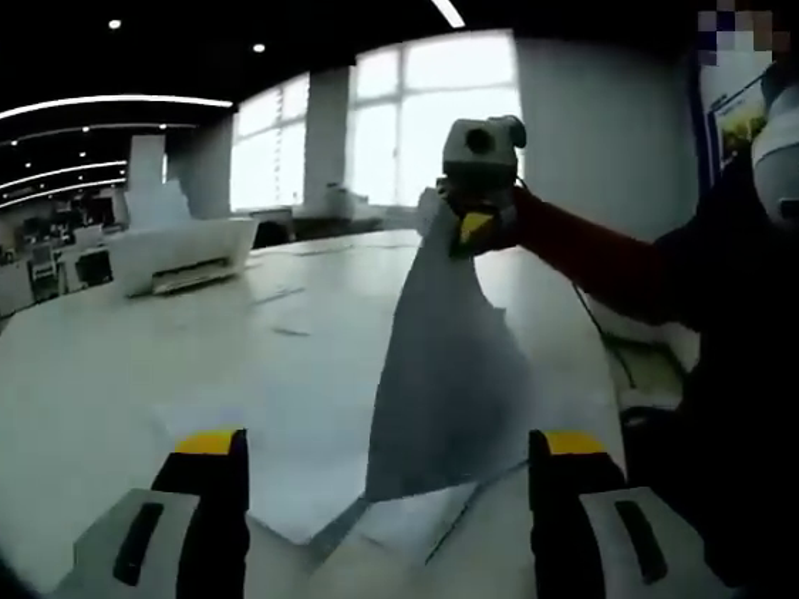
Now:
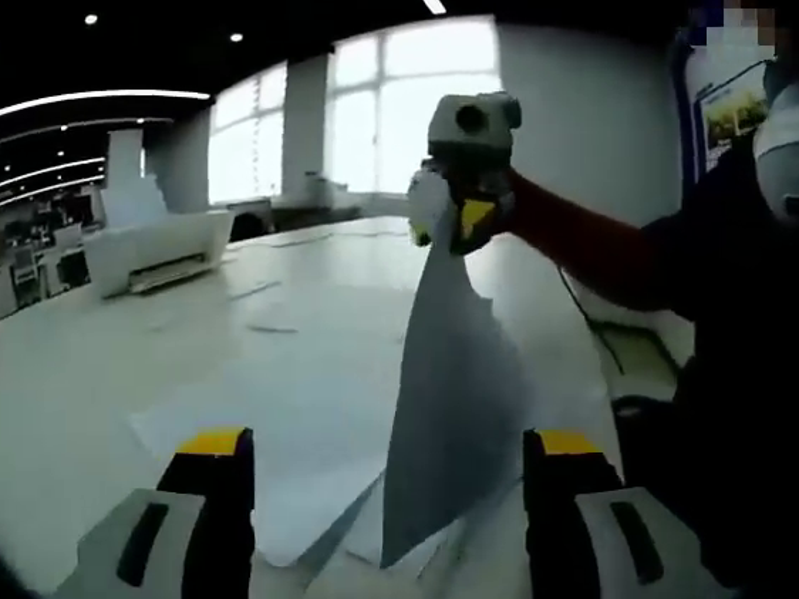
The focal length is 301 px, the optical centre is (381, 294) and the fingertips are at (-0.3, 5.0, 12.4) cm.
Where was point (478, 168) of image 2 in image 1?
[485, 185]
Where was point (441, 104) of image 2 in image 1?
[453, 127]
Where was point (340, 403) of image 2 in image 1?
[355, 402]
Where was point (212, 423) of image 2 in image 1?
[224, 420]
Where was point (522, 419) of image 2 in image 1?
[528, 418]
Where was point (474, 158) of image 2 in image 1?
[481, 176]
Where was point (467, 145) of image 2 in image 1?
[475, 164]
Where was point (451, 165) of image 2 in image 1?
[461, 183]
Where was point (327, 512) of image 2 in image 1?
[340, 498]
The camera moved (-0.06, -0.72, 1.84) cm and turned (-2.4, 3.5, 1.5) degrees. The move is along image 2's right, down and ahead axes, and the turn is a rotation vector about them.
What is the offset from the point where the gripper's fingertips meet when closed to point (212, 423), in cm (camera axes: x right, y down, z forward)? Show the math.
Match in image 1: (224, 420)
Lens distortion: too large to triangulate
Depth by eye ≈ 21.3 cm
Right of the camera ≈ -14.7 cm
Down from the camera ≈ 11.2 cm
From the fingertips = (right, down, depth) - fingertips = (-14.7, 11.2, 21.3) - (-0.3, 5.0, 12.4) = (-14.4, 6.2, 8.9) cm
Between the fingers? no
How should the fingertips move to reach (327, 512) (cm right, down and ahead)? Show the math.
Match in image 1: (340, 498)
Lens distortion: too large to triangulate
Depth by eye ≈ 14.0 cm
Right of the camera ≈ -3.2 cm
Down from the camera ≈ 12.8 cm
From the fingertips = (right, down, depth) - fingertips = (-3.2, 12.8, 14.0) - (-0.3, 5.0, 12.4) = (-2.9, 7.8, 1.6) cm
Between the fingers? no
